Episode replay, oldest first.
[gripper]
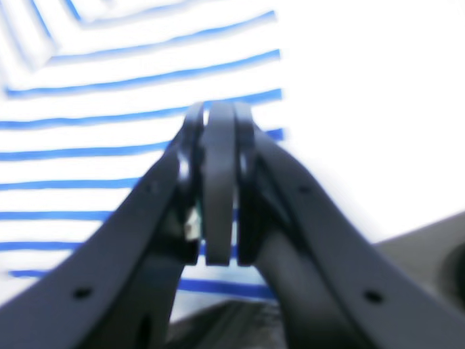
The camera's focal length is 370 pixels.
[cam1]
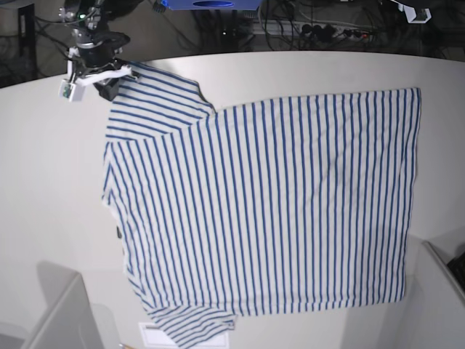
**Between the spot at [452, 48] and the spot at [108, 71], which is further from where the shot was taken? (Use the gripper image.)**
The spot at [108, 71], it's more distant.

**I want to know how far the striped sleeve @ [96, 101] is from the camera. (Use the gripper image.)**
I'd say 7.5 inches.

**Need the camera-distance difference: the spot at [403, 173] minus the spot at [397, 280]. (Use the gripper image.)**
Roughly 3.9 inches farther from the camera.

